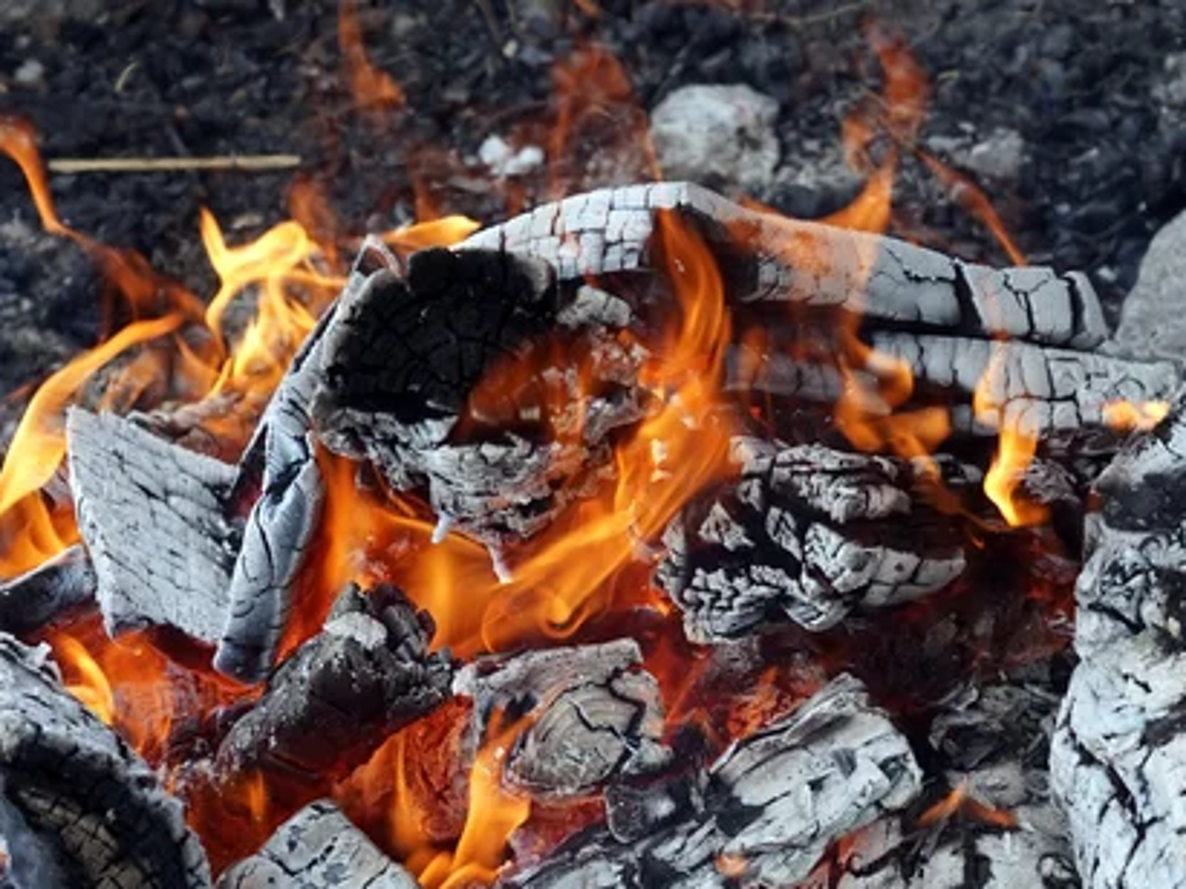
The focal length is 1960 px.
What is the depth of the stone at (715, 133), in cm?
434.4
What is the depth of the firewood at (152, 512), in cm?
274.8
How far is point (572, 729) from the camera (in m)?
2.633
